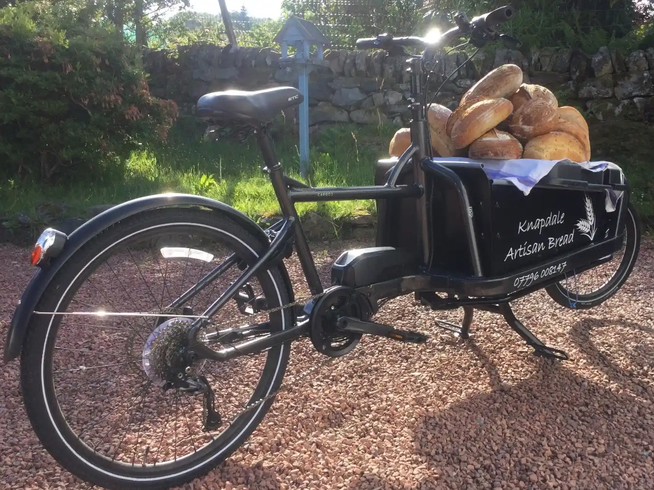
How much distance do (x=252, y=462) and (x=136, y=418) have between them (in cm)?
57

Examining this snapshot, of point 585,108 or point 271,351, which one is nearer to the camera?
point 271,351

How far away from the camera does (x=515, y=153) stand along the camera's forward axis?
8.23 feet

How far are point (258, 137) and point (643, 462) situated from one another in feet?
5.89

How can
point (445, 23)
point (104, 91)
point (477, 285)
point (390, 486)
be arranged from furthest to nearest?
point (445, 23), point (104, 91), point (477, 285), point (390, 486)

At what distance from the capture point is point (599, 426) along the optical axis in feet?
7.63

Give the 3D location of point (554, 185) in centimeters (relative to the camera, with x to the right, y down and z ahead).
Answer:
(94, -25, 243)

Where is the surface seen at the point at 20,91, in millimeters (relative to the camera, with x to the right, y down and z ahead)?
(-2855, -1427, 5439)

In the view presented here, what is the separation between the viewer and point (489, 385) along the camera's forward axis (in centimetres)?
266

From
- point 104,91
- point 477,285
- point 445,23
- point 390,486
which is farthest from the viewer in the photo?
point 445,23

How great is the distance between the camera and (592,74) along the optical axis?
21.3ft

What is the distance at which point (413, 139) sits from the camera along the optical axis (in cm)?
245

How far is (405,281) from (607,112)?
5.09m

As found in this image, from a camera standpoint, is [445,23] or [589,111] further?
[445,23]

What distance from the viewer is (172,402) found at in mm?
2421

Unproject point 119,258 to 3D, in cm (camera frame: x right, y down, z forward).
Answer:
(-107, 7, 302)

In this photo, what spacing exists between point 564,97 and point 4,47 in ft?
18.8

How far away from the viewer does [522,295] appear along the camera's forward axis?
2.54 meters

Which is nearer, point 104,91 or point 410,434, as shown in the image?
point 410,434

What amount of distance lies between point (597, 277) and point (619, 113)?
3082 millimetres

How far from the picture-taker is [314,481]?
200cm

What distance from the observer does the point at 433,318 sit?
3456mm

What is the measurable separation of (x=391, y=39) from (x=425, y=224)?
2.66 ft
